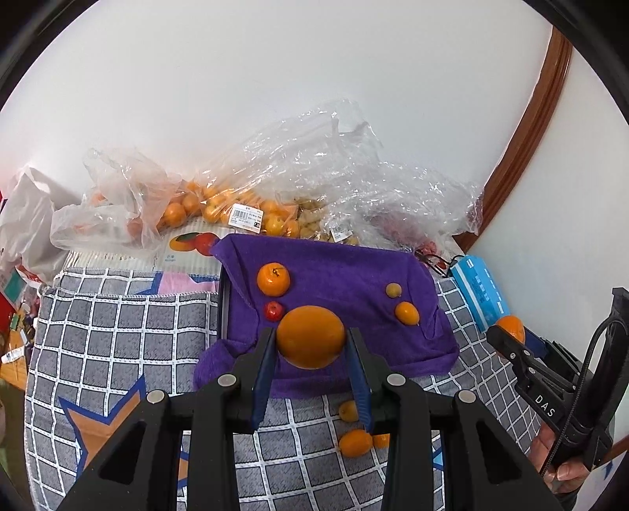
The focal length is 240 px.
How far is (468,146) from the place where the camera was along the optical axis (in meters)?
0.44

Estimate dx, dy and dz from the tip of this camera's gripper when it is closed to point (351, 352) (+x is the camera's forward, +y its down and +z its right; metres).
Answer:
(-0.030, -0.001, 0.018)

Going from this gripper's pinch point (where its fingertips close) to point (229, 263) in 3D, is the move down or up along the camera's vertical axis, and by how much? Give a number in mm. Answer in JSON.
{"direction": "up", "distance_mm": 48}

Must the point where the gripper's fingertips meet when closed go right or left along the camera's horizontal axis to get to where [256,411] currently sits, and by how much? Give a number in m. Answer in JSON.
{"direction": "left", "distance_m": 0.017}

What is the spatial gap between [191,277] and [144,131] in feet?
0.93

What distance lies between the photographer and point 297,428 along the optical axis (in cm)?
22.0

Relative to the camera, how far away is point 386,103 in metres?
0.35

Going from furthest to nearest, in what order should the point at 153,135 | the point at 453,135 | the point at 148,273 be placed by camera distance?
the point at 453,135 > the point at 153,135 > the point at 148,273

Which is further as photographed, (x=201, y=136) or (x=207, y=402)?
(x=201, y=136)

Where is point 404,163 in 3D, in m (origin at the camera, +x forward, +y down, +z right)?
(0.461, -0.240, 0.206)

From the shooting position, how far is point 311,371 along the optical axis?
0.870ft

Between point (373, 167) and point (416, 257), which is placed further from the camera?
point (416, 257)

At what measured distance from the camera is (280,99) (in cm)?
32.4

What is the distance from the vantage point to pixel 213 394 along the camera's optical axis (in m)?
0.07

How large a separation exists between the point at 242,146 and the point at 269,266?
194mm

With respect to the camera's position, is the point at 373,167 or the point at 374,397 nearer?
the point at 374,397

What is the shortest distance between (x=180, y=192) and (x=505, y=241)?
80.5cm

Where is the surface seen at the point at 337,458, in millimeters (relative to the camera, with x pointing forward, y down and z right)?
(204, 199, 29)

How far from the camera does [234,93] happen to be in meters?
0.30

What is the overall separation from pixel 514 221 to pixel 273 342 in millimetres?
731

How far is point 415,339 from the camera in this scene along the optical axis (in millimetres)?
331

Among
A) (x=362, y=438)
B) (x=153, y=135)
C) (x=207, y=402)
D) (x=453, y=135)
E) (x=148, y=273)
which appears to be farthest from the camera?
(x=453, y=135)

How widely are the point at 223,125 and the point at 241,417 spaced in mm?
420

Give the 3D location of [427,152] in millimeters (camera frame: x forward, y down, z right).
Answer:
(447, -269, 262)

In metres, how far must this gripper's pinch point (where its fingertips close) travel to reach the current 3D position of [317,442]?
0.17

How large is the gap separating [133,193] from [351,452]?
0.35 meters

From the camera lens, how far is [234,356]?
228mm
